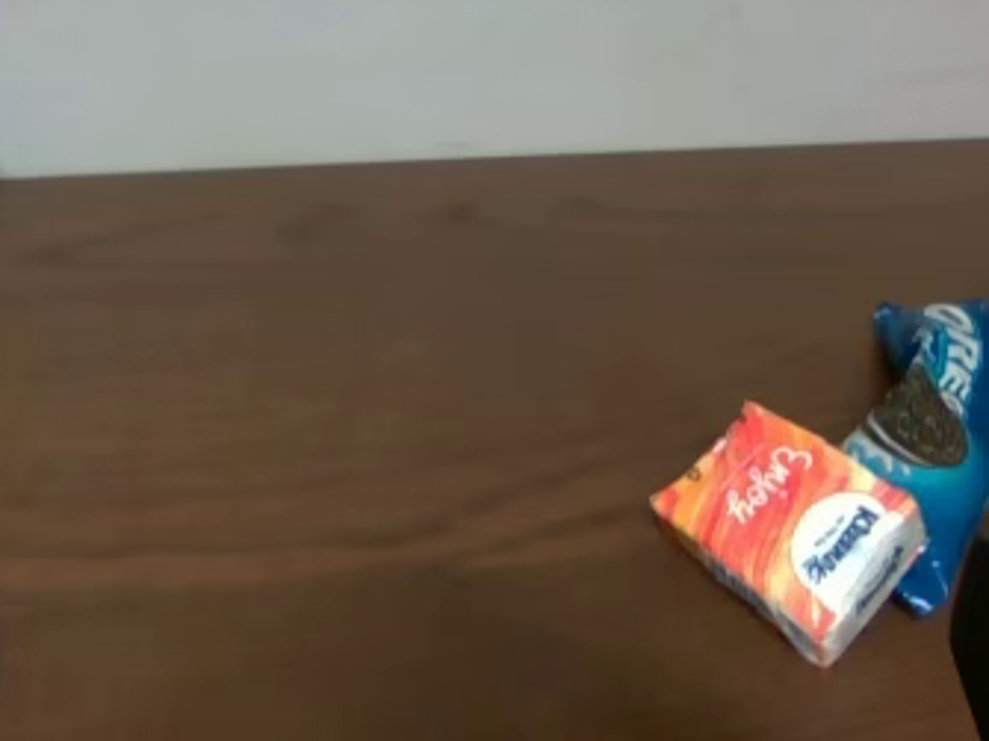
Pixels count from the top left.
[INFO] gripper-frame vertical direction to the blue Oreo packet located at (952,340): down
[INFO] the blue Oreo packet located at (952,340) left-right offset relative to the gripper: 19.8 centimetres right
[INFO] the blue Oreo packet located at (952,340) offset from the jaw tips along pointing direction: 26.9 centimetres
